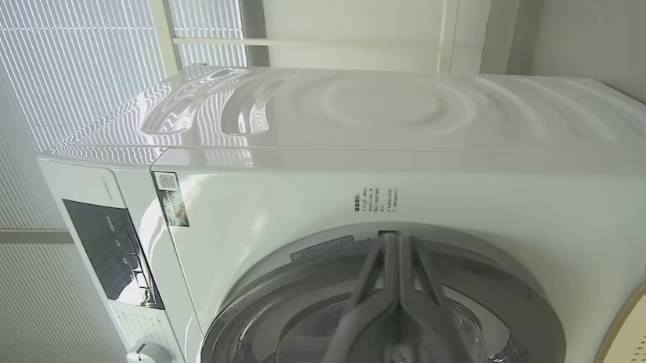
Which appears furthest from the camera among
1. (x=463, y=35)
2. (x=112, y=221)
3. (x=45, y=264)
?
(x=45, y=264)

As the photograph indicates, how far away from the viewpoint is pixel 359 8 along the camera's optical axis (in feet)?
4.407

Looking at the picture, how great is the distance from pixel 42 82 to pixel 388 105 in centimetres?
154.8

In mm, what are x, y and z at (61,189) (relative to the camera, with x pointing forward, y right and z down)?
(467, -285, 11)

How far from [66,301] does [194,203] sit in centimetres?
180.6

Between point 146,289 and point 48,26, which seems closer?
point 146,289

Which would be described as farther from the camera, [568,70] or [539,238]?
[568,70]

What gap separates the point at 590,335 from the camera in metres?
0.491

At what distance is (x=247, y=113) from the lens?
56.2cm

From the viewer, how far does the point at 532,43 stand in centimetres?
107.7

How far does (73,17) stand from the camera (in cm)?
151.1

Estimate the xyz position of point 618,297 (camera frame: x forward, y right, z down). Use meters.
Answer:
(0.454, 0.397, 0.156)

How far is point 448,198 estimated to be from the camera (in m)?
0.407

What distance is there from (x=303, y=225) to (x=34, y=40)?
1591 millimetres

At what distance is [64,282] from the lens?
1.830 metres

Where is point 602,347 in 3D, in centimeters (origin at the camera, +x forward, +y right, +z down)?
(49.3, 41.0, 24.6)

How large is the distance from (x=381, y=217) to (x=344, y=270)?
7.2 cm

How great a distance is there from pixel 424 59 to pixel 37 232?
5.513 ft

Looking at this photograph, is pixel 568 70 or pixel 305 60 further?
pixel 305 60

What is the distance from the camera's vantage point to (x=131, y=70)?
1567 mm

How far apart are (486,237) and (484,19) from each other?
1.104m

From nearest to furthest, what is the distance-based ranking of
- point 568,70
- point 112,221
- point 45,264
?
point 112,221 < point 568,70 < point 45,264

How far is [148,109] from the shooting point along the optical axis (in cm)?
57.7
